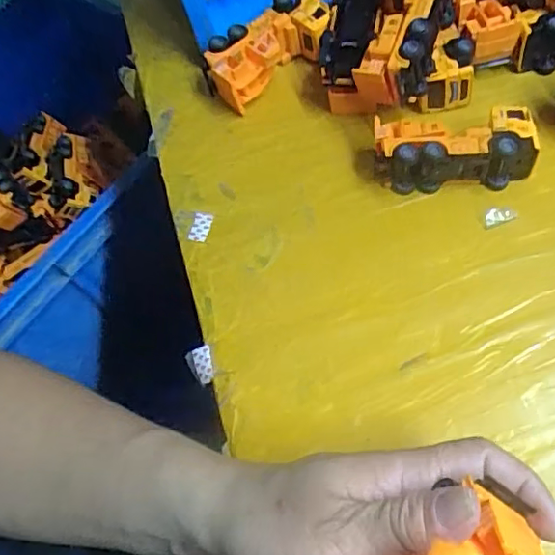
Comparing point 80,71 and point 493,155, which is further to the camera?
point 80,71

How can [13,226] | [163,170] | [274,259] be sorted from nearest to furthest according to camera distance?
1. [274,259]
2. [163,170]
3. [13,226]

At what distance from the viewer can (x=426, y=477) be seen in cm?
23.5

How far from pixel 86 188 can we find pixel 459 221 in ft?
1.496

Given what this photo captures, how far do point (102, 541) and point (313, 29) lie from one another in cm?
35.2

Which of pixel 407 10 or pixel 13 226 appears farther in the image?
pixel 13 226

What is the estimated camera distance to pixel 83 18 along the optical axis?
2.572ft

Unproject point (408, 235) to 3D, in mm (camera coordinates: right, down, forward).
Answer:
(86, -27, 363)

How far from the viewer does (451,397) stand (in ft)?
1.024

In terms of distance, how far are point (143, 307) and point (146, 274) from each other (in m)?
0.047

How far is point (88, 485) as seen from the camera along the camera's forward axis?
11.88 inches

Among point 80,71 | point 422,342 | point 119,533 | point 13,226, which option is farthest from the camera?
point 80,71

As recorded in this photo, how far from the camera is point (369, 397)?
322 mm

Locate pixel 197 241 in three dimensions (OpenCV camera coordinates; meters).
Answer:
(-0.050, -0.023, 0.394)

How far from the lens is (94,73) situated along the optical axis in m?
0.835

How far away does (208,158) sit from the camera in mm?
423

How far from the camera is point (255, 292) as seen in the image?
36.5 cm

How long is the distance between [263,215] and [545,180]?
191mm

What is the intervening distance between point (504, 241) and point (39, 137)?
57.3 cm

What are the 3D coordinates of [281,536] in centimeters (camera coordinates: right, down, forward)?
(0.3, 10.3, 22.7)

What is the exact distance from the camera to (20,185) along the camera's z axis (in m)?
0.700

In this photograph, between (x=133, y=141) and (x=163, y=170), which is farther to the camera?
(x=133, y=141)

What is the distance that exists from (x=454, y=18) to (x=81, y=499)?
15.06 inches
